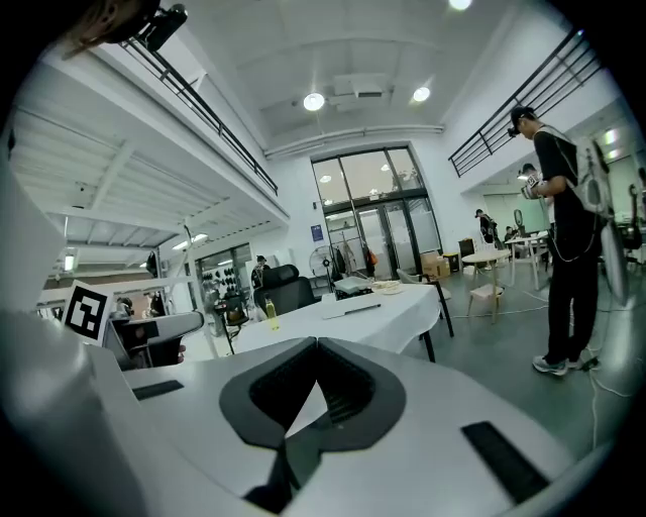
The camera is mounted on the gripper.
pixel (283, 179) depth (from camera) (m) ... 4.3
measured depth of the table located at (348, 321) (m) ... 0.7
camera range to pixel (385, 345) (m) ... 0.5
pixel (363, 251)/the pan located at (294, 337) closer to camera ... not found
